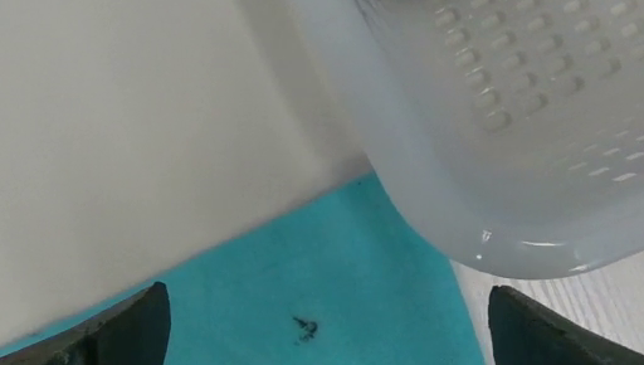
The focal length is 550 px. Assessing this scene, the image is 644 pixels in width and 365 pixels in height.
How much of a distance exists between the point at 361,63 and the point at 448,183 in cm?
3.5

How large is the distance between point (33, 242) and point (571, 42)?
0.828 ft

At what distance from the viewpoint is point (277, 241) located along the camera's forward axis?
0.236 meters

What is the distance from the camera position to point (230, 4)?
24.9 cm

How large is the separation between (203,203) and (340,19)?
0.131 metres

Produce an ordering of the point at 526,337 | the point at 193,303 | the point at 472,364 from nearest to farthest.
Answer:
the point at 526,337, the point at 472,364, the point at 193,303

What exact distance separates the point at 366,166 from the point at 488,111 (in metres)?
0.056

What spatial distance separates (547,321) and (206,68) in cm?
18.7

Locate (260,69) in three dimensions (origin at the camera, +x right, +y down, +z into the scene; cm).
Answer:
(-2.7, -4.9, 24.4)

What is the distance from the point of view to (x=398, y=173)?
5.09 inches

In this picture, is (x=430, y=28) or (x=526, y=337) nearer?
(x=526, y=337)

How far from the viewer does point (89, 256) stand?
0.814 feet

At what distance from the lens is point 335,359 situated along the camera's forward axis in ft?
0.745

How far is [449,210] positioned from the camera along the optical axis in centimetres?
12.6

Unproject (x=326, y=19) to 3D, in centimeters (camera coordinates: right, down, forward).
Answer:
(0.1, -3.9, 13.5)

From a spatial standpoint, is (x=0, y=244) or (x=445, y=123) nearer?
(x=445, y=123)

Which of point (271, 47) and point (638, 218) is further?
point (271, 47)

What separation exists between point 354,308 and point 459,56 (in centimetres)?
11.5

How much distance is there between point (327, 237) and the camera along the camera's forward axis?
0.233 meters

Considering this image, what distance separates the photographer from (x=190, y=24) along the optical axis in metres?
0.251

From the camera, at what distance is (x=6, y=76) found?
10.33 inches

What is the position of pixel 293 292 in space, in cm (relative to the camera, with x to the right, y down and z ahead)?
(-1.2, 4.8, 23.3)

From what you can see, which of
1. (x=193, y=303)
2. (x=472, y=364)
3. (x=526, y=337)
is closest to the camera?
(x=526, y=337)
